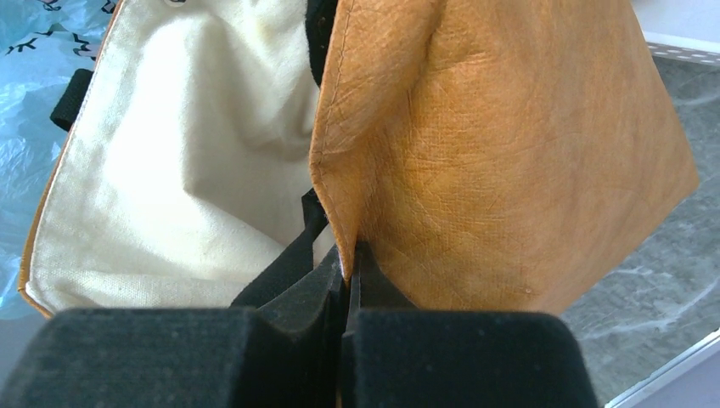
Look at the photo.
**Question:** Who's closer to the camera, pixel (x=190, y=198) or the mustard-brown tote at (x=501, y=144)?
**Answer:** The mustard-brown tote at (x=501, y=144)

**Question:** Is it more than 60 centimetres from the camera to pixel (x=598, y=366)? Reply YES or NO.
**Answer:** NO

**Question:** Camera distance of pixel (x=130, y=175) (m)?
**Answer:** 0.21 metres

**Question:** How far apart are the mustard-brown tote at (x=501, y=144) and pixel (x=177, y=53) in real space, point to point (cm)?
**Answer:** 21 centimetres

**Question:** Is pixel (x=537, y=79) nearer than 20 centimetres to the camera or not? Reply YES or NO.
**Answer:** YES

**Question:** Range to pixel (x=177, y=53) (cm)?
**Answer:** 23 centimetres

